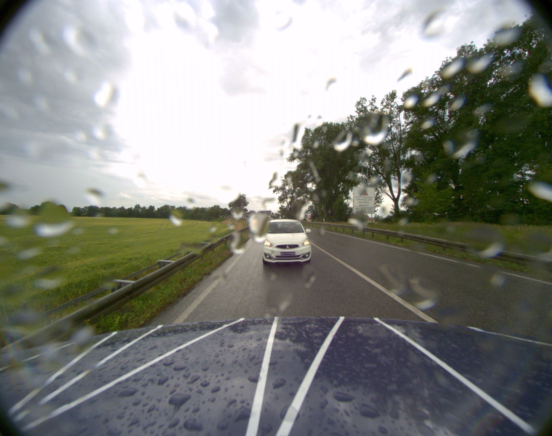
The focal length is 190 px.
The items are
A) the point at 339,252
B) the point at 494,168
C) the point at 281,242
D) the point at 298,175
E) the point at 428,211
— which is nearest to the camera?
the point at 281,242

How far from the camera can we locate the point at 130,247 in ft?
53.4

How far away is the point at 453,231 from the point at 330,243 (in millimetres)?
9550

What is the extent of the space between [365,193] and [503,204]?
71.3 feet

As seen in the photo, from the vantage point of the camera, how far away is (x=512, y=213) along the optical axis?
79.9ft

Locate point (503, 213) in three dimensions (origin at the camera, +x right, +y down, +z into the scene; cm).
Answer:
(2930, -81, 2505)

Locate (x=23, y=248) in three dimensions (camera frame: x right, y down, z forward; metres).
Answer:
(-20.11, 2.21, 15.35)

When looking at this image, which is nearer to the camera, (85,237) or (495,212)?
(85,237)

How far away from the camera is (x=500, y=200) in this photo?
81.3ft

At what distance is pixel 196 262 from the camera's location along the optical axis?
5.98 meters

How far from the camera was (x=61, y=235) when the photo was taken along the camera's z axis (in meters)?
26.3

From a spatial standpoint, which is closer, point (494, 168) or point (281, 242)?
point (281, 242)

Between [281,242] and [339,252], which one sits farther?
[339,252]

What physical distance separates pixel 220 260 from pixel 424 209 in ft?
66.9

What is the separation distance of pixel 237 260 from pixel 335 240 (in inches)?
306

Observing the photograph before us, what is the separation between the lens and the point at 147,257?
38.9 ft

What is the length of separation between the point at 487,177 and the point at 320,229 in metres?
23.5

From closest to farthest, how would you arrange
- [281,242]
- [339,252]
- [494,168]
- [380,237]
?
1. [281,242]
2. [339,252]
3. [380,237]
4. [494,168]

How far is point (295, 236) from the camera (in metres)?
6.89

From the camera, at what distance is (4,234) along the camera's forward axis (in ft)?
84.0

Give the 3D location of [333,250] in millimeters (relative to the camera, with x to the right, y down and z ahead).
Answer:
(2797, 1496, 9655)

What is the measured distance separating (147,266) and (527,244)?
756 inches

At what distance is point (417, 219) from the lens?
1524 inches
